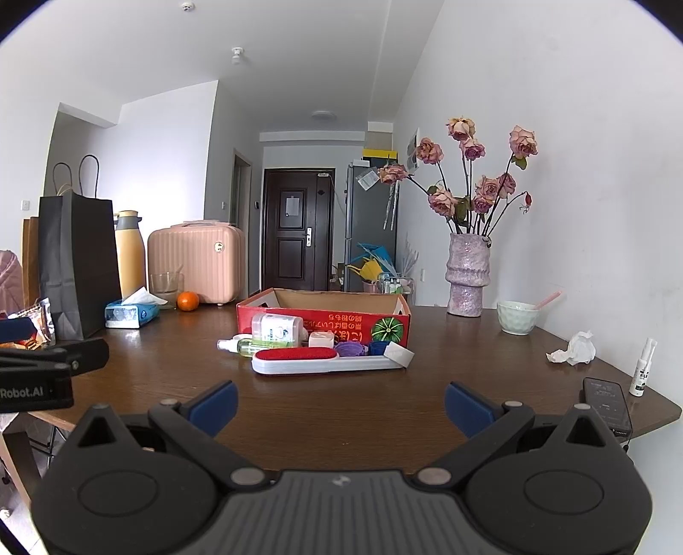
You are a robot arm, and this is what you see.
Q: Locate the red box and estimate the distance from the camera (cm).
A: [323, 318], 57 cm
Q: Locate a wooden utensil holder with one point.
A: I can't spot any wooden utensil holder.
